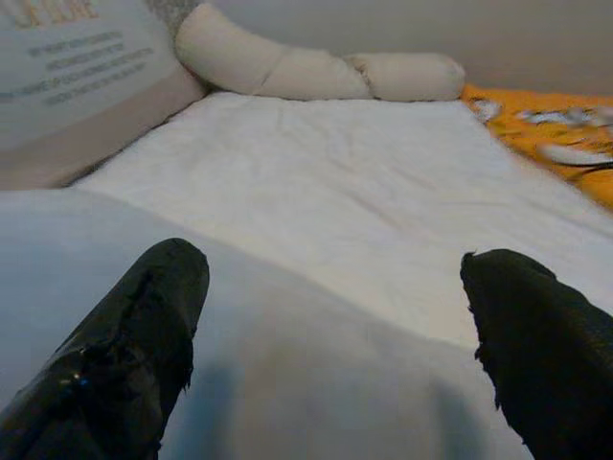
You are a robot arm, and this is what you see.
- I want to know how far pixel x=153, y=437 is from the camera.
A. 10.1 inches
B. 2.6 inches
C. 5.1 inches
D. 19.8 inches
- B. 2.6 inches
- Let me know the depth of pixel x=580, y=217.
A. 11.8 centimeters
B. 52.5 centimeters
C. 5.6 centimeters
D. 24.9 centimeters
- B. 52.5 centimeters
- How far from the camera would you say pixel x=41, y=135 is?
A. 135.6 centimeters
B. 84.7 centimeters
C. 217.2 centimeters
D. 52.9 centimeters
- D. 52.9 centimeters
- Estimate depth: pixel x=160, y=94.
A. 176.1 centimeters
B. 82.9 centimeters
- B. 82.9 centimeters
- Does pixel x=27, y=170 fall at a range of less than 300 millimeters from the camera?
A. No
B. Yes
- A. No
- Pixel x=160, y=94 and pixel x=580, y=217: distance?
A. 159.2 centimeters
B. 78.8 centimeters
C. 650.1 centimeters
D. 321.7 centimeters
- B. 78.8 centimeters
